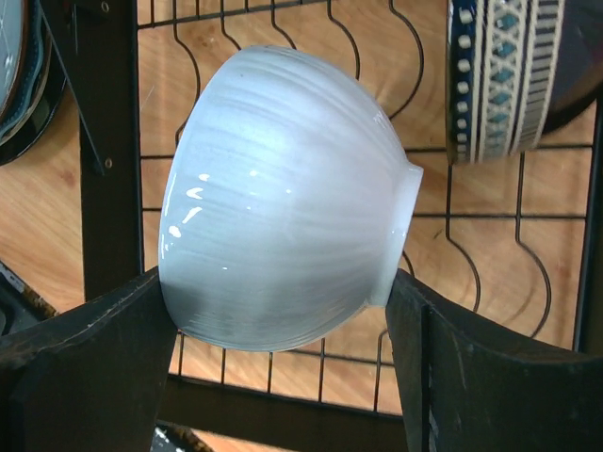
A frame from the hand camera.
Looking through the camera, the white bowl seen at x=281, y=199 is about 0.106 metres away.
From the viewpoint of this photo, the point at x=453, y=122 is 0.155 metres away.
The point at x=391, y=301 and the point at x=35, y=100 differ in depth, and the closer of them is the point at x=391, y=301.
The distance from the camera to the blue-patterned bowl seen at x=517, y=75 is 0.141 metres.
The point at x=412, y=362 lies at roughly 0.110 metres from the camera.
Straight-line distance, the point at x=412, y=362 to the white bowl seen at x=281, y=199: 0.057 metres.
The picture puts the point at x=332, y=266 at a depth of 0.115 metres.
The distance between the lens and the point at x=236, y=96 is 0.112 metres.
